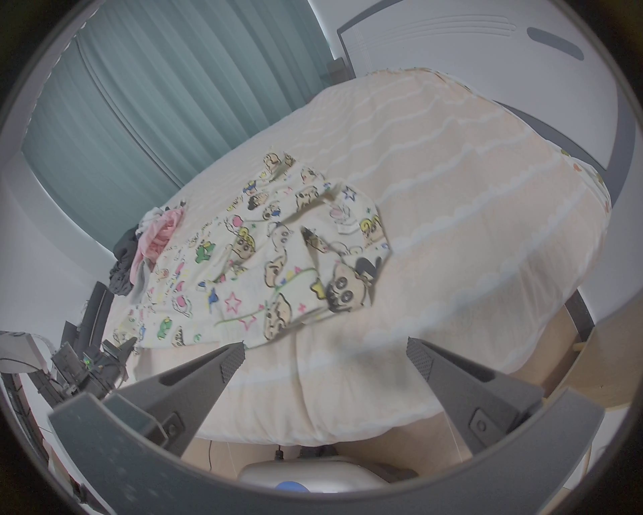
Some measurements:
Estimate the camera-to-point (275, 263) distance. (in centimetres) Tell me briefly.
It's about 19.8 centimetres away.

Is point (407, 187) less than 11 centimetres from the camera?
nope

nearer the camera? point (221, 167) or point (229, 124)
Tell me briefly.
Point (221, 167) is closest.

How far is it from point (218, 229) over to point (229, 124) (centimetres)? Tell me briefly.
Just about 140.1 centimetres.

